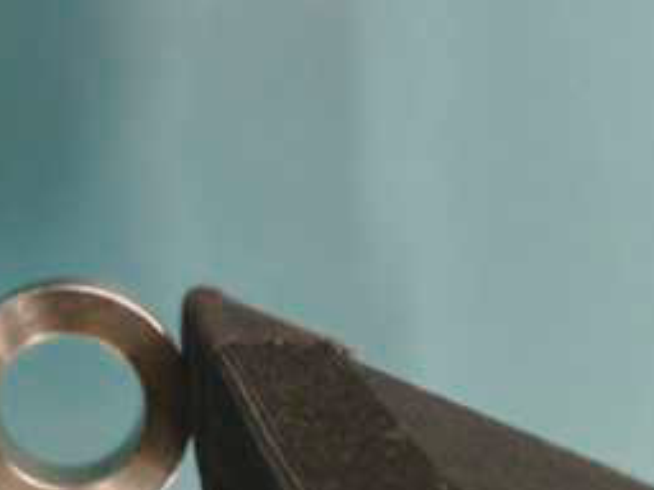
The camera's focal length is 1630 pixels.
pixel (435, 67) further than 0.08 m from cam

yes

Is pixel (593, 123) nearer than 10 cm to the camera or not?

no

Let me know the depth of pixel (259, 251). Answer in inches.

7.5 in

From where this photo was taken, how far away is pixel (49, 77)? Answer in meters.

0.185 m

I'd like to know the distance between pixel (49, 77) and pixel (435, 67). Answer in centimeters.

4.5 cm

